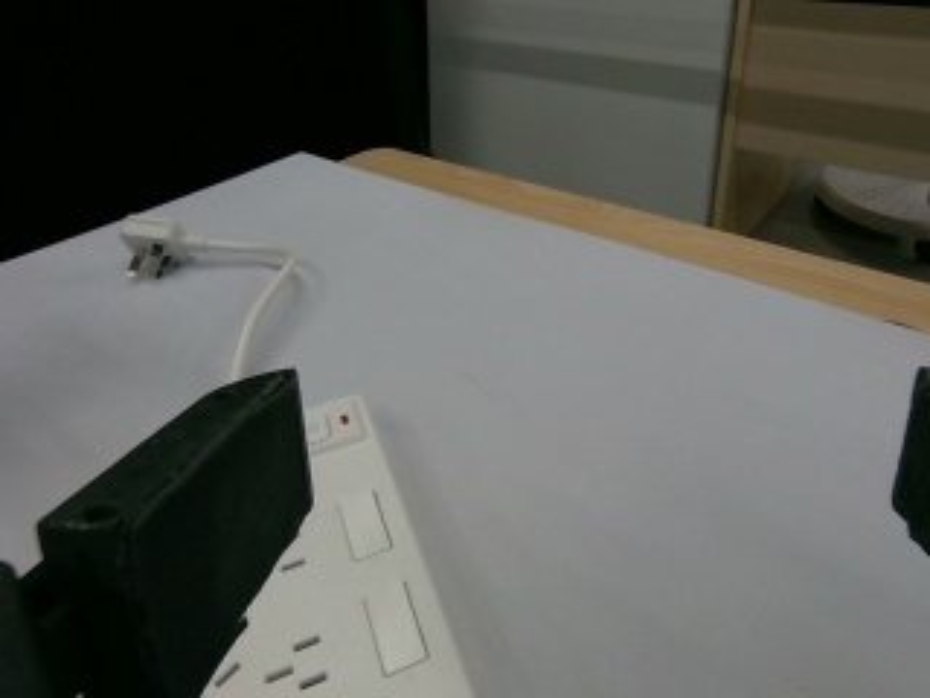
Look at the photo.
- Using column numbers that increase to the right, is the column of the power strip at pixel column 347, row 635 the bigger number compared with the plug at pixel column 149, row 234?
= yes
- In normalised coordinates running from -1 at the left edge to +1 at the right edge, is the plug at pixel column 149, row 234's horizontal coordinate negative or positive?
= negative
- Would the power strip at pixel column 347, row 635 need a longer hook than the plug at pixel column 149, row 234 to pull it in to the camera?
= no
